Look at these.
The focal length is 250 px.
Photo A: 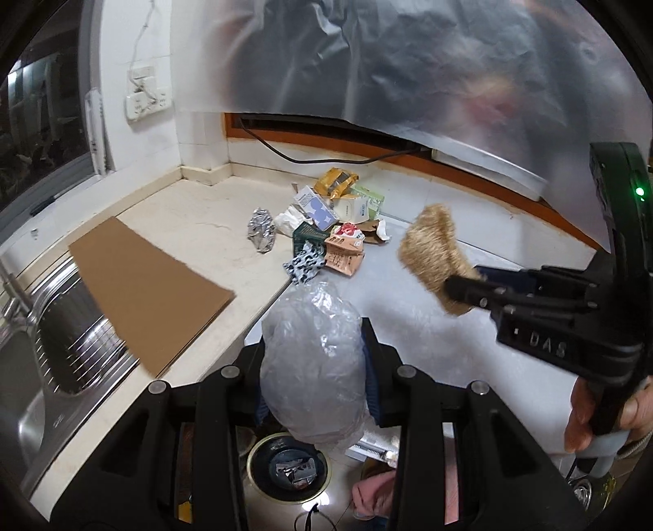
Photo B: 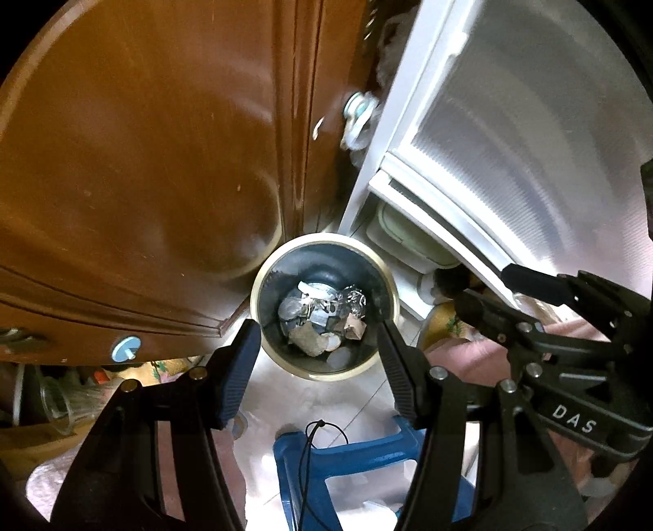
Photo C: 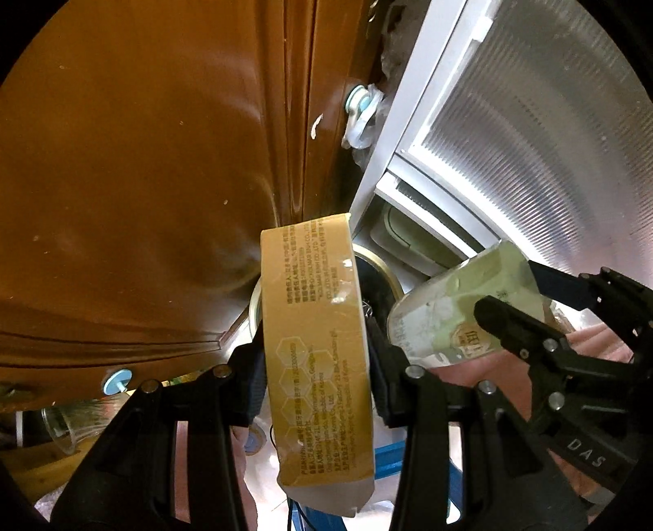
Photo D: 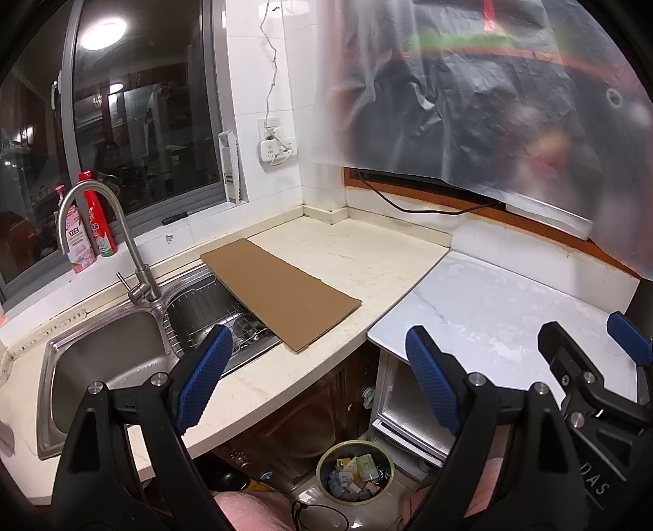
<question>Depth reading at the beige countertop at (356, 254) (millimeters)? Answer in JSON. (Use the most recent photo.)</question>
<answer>{"result_mm": 665}</answer>
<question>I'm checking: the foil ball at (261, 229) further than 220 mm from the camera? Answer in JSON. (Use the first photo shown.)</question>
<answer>{"result": true}</answer>
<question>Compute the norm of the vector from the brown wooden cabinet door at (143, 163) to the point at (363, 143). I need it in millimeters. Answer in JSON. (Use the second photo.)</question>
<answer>{"result_mm": 233}</answer>
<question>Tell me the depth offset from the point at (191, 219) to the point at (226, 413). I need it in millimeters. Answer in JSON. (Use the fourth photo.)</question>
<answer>{"result_mm": -471}</answer>
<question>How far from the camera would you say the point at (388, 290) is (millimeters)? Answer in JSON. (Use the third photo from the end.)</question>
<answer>{"result_mm": 383}</answer>
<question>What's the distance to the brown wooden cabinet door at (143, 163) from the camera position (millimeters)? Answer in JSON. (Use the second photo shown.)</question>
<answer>{"result_mm": 103}</answer>
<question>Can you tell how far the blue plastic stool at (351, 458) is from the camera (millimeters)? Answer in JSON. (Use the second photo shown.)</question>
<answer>{"result_mm": 366}</answer>
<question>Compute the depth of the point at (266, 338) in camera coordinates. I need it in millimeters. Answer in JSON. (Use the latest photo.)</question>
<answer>{"result_mm": 417}</answer>
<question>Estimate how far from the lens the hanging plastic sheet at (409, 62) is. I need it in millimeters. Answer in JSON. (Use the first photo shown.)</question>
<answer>{"result_mm": 300}</answer>
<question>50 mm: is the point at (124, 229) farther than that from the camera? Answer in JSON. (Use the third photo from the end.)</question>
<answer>{"result": true}</answer>
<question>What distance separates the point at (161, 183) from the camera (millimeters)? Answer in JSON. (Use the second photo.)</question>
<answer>{"result_mm": 125}</answer>
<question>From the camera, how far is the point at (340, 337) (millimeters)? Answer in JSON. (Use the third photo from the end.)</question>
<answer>{"result_mm": 495}</answer>
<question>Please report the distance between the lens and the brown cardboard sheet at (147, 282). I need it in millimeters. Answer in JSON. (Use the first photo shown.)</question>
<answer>{"result_mm": 334}</answer>
